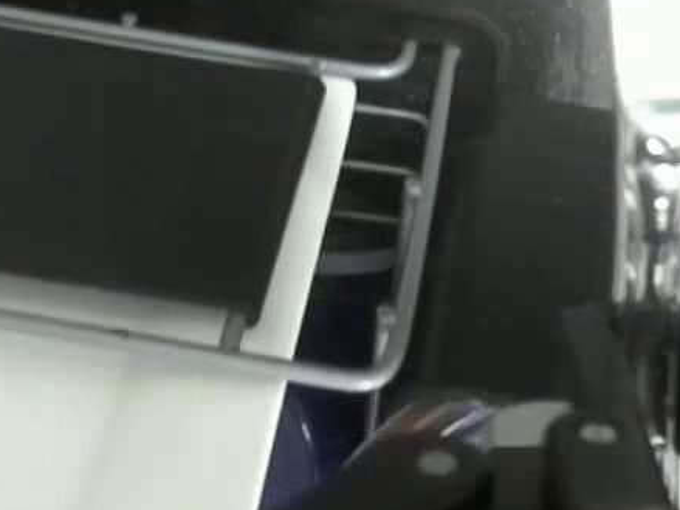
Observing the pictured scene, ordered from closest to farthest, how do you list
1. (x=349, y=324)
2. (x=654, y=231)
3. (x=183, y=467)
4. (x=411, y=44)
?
(x=654, y=231) → (x=183, y=467) → (x=349, y=324) → (x=411, y=44)

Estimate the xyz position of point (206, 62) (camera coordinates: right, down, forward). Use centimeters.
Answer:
(-3.4, -5.1, 30.3)

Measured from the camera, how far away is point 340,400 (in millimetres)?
281

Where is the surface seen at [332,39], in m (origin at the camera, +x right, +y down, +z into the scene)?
(-0.002, -0.060, 0.320)

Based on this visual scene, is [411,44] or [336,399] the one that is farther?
[411,44]

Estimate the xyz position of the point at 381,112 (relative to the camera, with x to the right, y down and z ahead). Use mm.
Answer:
(12, -38, 305)

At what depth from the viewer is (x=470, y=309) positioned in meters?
0.275

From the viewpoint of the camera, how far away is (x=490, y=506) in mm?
120

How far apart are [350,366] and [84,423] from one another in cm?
5.9

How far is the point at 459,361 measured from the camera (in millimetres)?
266

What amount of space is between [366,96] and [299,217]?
0.049 metres

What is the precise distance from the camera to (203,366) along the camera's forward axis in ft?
0.840

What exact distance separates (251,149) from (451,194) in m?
0.054

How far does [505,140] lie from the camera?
314 mm

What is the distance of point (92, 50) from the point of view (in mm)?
304

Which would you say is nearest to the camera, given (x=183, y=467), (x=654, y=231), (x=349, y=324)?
(x=654, y=231)

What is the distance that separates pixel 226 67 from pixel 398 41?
0.050 meters

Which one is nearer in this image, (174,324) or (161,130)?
(174,324)

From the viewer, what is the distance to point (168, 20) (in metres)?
0.325

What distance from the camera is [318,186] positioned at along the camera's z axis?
0.287 metres

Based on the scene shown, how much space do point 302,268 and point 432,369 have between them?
1.55 inches

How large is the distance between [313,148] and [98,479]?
9.9 cm

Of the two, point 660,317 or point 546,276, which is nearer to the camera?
point 660,317
